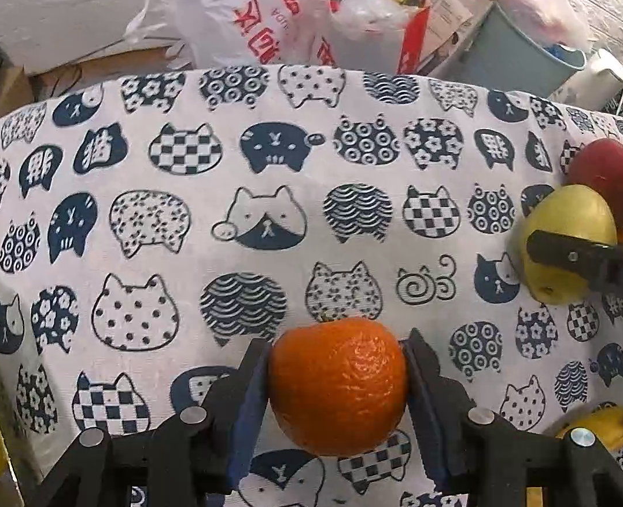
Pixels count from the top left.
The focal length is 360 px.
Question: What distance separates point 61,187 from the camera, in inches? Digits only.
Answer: 6.3

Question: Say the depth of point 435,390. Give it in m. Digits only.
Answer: 0.085

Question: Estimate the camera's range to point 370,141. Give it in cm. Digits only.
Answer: 20.7

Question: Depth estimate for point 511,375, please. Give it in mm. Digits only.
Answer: 184

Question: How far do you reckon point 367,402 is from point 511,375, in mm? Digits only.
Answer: 146

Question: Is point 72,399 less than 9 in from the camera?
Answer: Yes

